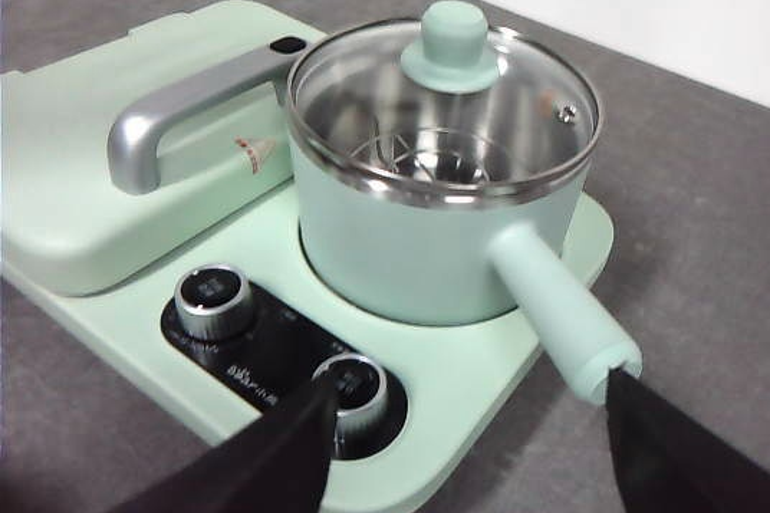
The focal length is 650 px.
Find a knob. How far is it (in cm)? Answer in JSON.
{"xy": [216, 306], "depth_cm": 30.1}
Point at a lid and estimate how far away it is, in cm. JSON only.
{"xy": [391, 95], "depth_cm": 35.6}
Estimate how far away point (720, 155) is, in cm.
57.9
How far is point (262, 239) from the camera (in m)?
0.36
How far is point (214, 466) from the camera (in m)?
0.09
